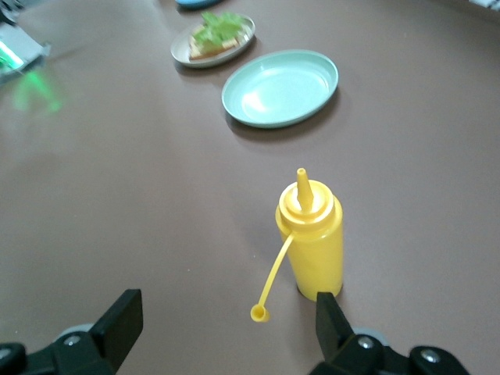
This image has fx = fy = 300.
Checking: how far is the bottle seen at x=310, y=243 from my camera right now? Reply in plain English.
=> About 20.5 cm.
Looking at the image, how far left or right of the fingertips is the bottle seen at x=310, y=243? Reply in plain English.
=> Close to 5.1 cm right.
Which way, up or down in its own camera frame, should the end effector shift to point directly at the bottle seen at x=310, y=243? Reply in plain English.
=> Head up to aim at the bottle seen at x=310, y=243.
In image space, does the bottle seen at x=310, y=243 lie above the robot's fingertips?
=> Yes.
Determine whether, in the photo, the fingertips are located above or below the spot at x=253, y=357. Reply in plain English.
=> The fingertips appear above the spot at x=253, y=357 in the photo.
